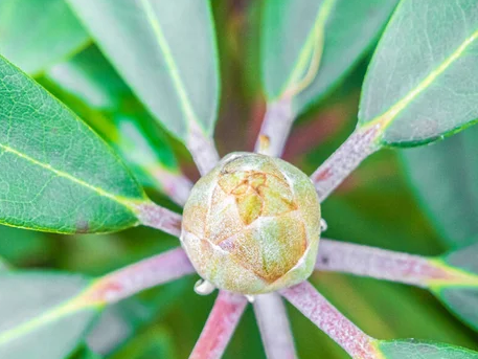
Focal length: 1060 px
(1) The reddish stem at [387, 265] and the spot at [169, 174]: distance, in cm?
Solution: 3.3 cm
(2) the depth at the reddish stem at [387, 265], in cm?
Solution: 11.5 cm
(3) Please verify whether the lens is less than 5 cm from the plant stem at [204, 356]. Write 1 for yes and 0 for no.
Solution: 0
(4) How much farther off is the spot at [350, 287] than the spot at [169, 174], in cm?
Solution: 3.5 cm
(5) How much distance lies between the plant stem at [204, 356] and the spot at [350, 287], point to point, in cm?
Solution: 6.4 cm
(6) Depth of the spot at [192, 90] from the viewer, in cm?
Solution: 12.3 cm
